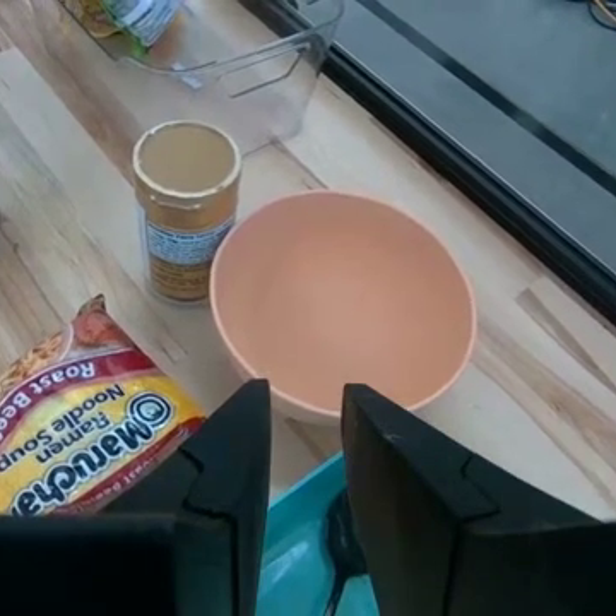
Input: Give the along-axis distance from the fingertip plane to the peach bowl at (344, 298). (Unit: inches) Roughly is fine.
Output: Something like 10in.
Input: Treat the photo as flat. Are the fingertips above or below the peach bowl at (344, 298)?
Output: The fingertips appear below the peach bowl at (344, 298) in the photo.
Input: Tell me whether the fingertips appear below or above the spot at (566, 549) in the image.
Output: In the image, the fingertips are above the spot at (566, 549).
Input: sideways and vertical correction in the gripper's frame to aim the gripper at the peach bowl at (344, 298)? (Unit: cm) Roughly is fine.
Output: It's 5cm to the right and 7cm down.
